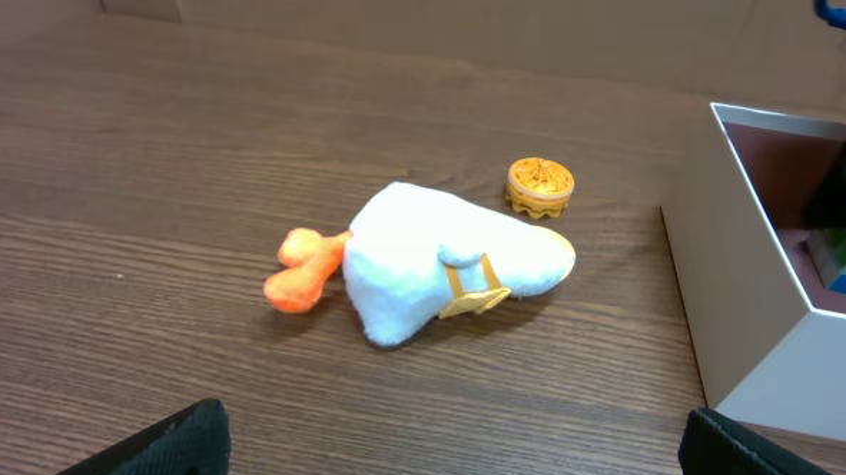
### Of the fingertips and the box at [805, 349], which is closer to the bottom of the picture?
The fingertips.

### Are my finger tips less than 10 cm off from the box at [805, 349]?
No.

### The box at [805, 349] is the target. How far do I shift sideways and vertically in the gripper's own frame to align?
Right: 14.8 cm, then down: 4.9 cm.

